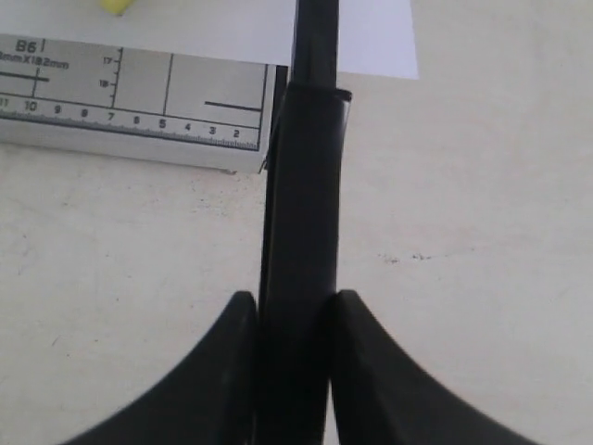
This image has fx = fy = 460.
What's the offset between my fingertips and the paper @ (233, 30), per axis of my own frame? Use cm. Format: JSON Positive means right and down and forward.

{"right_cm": -2.5, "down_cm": -7.3, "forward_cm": 11.1}

